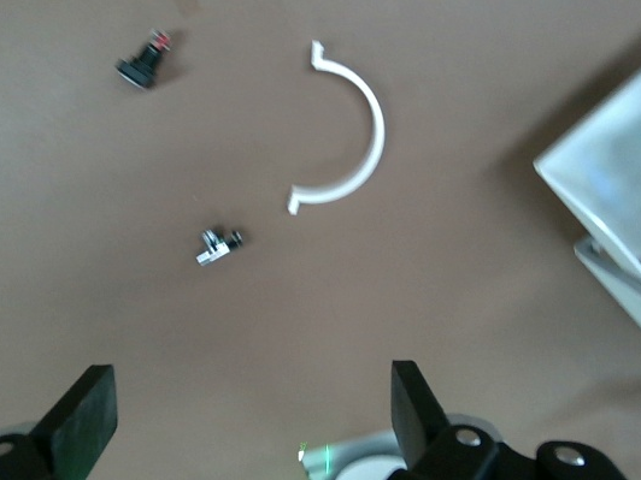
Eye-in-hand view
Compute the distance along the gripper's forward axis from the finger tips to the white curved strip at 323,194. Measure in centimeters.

About 39 cm.

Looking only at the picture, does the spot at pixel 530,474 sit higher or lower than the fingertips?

Lower.

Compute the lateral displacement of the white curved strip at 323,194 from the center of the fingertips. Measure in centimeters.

Right by 5 cm.

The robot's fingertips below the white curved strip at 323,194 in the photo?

Yes.

